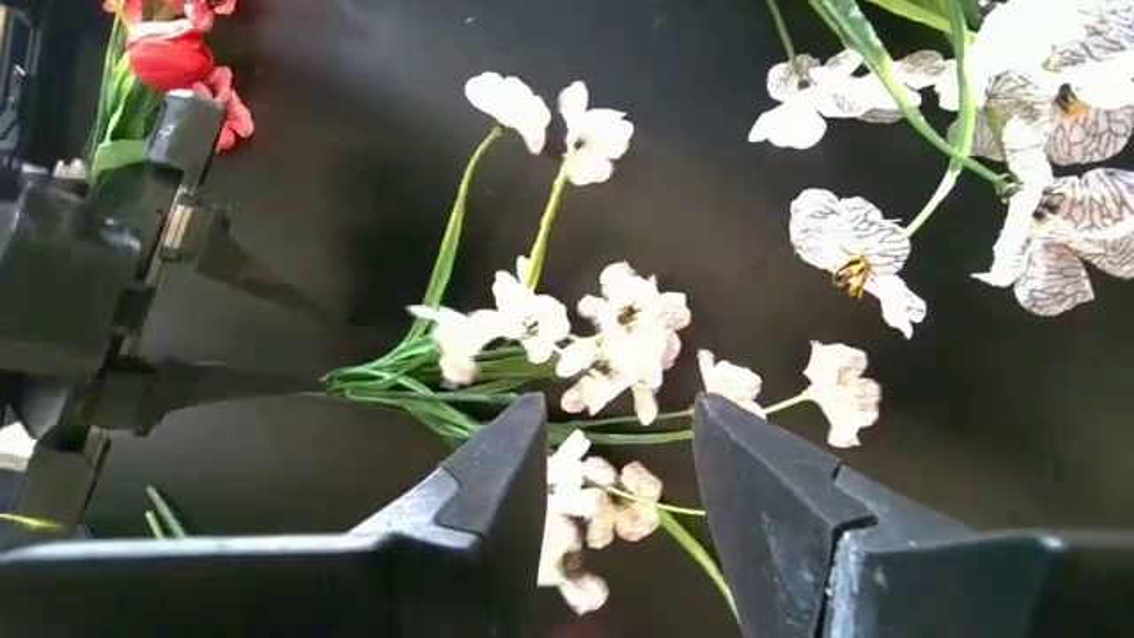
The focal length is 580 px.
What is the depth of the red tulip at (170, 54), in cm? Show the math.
True size ~ 4.3 cm
Edge pixels: (129, 60), (208, 50)
Apparent size = sqrt((208 - 129)**2 + (60 - 50)**2) = 80 px
Depth = focal length * true size / apparent size = 580 * 4.3 / 80 = 31.2 cm
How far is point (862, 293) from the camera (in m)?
0.177
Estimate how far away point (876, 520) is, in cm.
6.1
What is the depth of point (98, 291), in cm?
18.8
